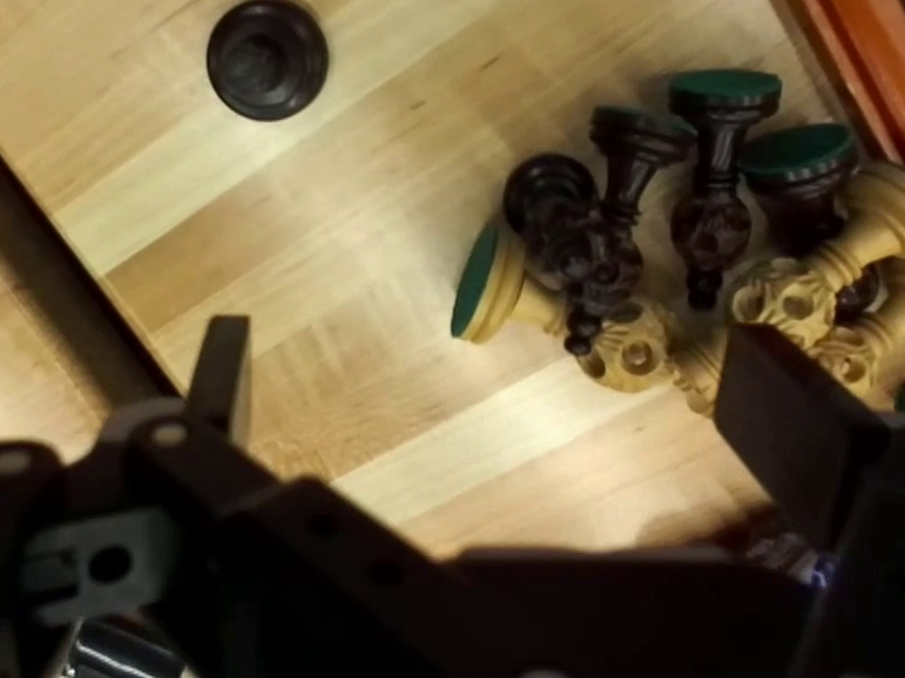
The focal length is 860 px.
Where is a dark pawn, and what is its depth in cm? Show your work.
Location: (724, 101)
Opposite edges: (725, 69), (725, 268)
Apparent span = 268 − 69 = 199 px
Actual span ≈ 5.4 cm
Distance = focal length × actual span ÷ apparent span = 860 × 5.4 ÷ 199 = 23.3 cm
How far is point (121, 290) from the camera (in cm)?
29.8
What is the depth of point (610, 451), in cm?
28.2
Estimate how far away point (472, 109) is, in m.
0.260
